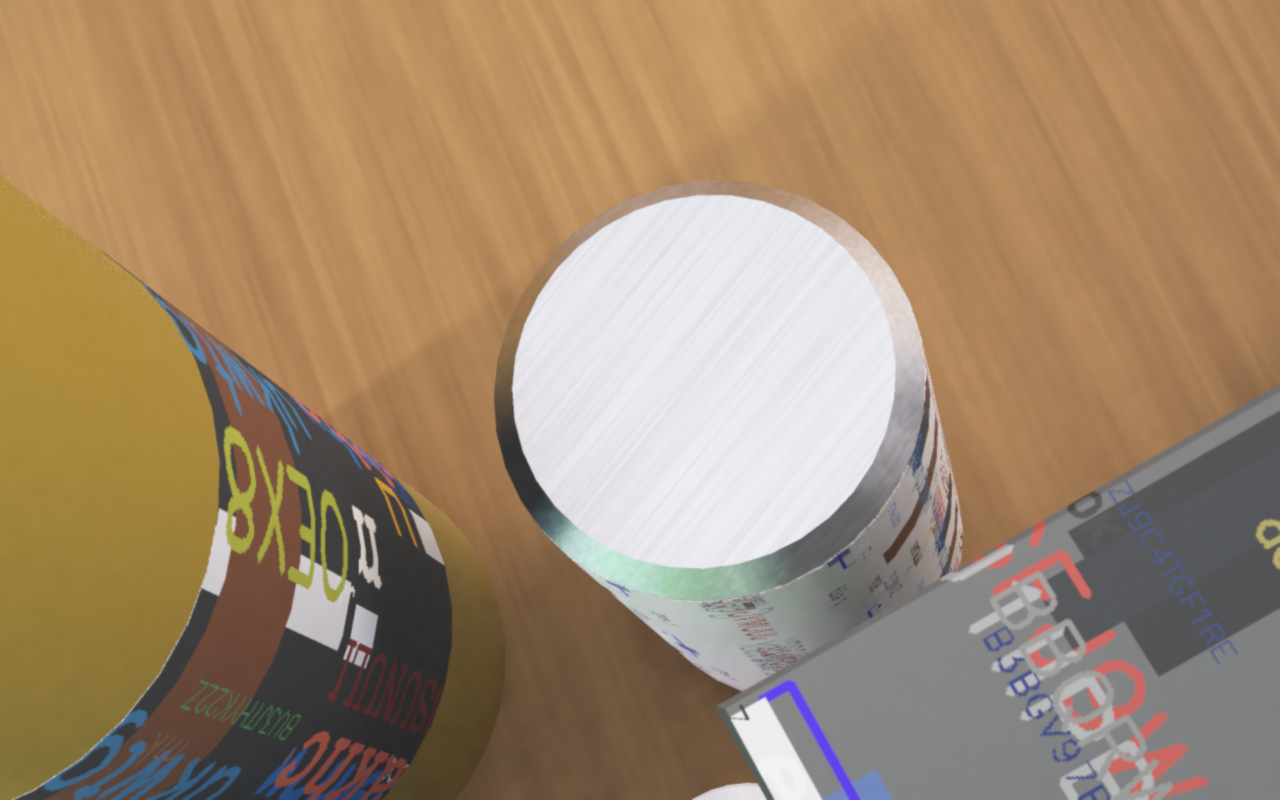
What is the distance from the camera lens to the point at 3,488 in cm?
23.3

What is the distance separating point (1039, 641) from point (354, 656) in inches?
6.69

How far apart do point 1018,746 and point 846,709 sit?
0.054 ft

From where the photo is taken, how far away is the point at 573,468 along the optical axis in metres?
0.315

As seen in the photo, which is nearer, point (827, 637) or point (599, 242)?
point (599, 242)

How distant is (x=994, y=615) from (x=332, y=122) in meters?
0.305

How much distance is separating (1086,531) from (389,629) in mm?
182

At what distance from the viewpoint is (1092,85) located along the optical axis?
444 millimetres

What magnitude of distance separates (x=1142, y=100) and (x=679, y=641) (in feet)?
0.530

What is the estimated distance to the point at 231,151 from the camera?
1.575 ft

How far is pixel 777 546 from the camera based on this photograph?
0.306 metres

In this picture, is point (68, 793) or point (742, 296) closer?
point (68, 793)

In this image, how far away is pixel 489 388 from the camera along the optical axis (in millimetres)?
453

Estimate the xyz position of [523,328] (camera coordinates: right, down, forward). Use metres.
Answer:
(-0.018, -0.011, 0.323)

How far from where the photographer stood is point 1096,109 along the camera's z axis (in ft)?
1.453

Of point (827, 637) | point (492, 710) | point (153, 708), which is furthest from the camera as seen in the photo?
point (492, 710)

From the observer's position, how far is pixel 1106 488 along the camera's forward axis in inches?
8.04

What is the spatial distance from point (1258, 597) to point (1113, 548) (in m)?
0.014

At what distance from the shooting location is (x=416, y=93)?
475mm

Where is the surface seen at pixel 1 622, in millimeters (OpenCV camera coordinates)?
(-73, 26, 243)

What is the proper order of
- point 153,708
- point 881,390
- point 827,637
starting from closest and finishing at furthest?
point 153,708 < point 881,390 < point 827,637

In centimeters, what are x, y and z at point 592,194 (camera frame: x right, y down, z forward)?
(-1.0, -4.5, 46.0)
